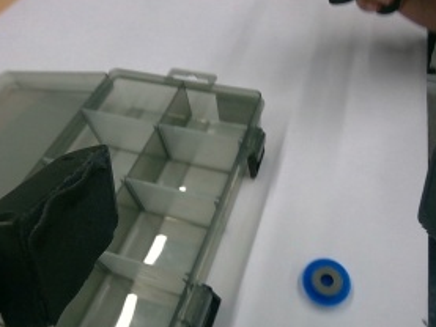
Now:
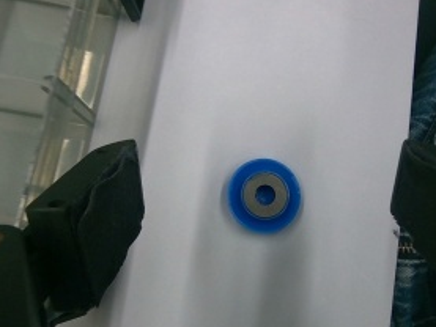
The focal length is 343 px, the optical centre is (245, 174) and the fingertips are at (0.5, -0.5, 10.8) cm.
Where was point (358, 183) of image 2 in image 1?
[392, 283]
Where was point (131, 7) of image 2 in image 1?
[252, 169]
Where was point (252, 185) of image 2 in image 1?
[318, 273]
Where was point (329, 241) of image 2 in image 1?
[373, 321]
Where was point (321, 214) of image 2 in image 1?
[367, 301]
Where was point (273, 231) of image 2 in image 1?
[331, 305]
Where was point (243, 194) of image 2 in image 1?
[312, 278]
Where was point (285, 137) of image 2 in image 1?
[341, 248]
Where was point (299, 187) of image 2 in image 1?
[350, 279]
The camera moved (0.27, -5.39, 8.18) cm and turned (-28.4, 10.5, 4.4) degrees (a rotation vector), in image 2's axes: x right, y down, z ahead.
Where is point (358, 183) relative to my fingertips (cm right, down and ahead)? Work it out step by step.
In image 1: (392, 283)
Lens distortion: small
Without the rotation = (392, 283) rotated by (28.4, -10.5, -4.4) degrees = (320, 99)
Parallax in y = 99 - 183 = -84 px
Pixels from centre = 99 - 174 = -75 px
Depth = (focal length * move down - pixels from centre * move ahead) / parallax = (343 * (-5.39) - (-75) * 8.18) / (-84) = (-1848.77 - (-613.5)) / (-84) = -1235.27 / (-84) = 14.7 cm
Right of the camera = (x - centre x) * depth / focal length = (358 - 245) * 14.7 / 343 = 4.8 cm
Down from the camera = (y - centre y) * depth / focal length = (183 - 174) * 14.7 / 343 = 0.4 cm
From the fingertips = (right, down, depth) - fingertips = (4.8, 0.4, 14.7) - (0.5, -0.5, 10.8) = (4.3, 0.9, 3.9) cm
Between the fingers? no
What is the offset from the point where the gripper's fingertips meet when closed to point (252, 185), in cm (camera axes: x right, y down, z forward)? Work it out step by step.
In image 1: (318, 273)
Lens distortion: small
Without the rotation = (318, 273) rotated by (28.4, -10.5, -4.4) degrees = (253, 95)
Parallax in y = 95 - 185 = -90 px
Pixels from centre = 95 - 174 = -79 px
Depth = (focal length * move down - pixels from centre * move ahead) / parallax = (343 * (-5.39) - (-79) * 8.18) / (-90) = (-1848.77 - (-646.22)) / (-90) = -1202.55 / (-90) = 13.4 cm
Right of the camera = (x - centre x) * depth / focal length = (252 - 245) * 13.4 / 343 = 0.3 cm
Down from the camera = (y - centre y) * depth / focal length = (185 - 174) * 13.4 / 343 = 0.4 cm
From the fingertips = (right, down, depth) - fingertips = (0.3, 0.4, 13.4) - (0.5, -0.5, 10.8) = (-0.2, 0.9, 2.6) cm
Between the fingers? no
